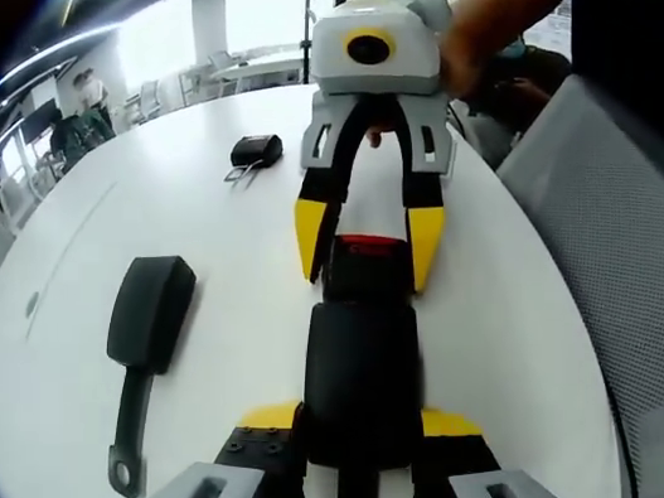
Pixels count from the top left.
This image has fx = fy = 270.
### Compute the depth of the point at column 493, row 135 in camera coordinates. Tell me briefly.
Roughly 781 millimeters.

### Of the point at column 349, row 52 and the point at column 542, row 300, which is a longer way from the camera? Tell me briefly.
The more distant is the point at column 542, row 300.

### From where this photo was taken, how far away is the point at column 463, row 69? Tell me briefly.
Roughly 155 millimeters.

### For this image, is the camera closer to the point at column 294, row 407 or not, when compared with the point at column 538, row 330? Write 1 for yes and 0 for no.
1

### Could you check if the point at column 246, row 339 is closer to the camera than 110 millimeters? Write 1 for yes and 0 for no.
0

